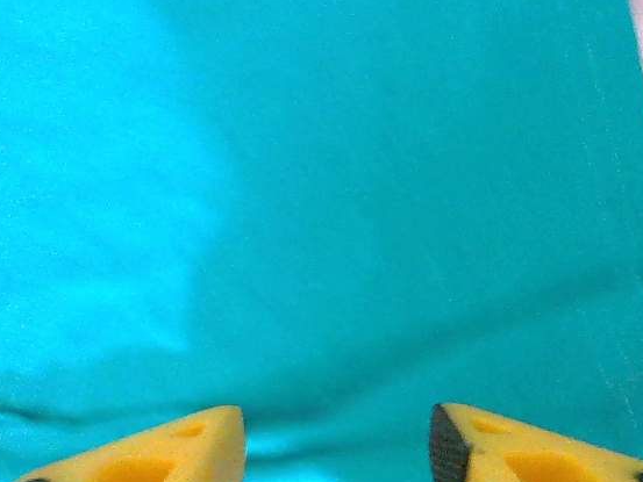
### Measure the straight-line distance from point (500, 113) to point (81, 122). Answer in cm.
about 18.3 centimetres

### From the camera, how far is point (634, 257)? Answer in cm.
about 13.5 centimetres

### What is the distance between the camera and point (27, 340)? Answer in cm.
about 24.2 centimetres

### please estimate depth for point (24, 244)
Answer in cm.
about 23.5 centimetres

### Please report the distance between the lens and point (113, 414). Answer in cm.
about 22.0 centimetres

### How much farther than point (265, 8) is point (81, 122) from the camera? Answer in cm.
about 3.9 centimetres

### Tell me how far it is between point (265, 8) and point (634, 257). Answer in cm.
about 15.4 centimetres

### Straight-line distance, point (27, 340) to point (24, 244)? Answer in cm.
about 5.2 centimetres

